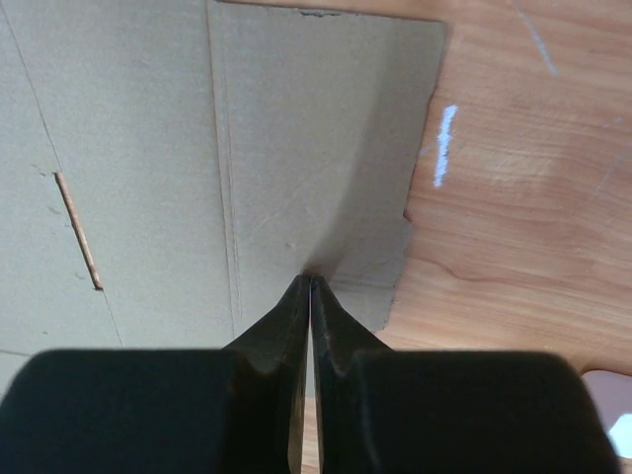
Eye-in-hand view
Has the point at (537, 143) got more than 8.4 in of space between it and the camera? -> Nope.
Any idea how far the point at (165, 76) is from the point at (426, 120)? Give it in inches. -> 3 in.
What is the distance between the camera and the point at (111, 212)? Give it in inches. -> 6 in.
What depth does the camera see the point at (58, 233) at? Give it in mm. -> 155 mm.
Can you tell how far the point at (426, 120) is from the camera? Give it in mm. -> 111 mm.
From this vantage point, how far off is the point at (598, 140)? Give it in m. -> 0.11 m.
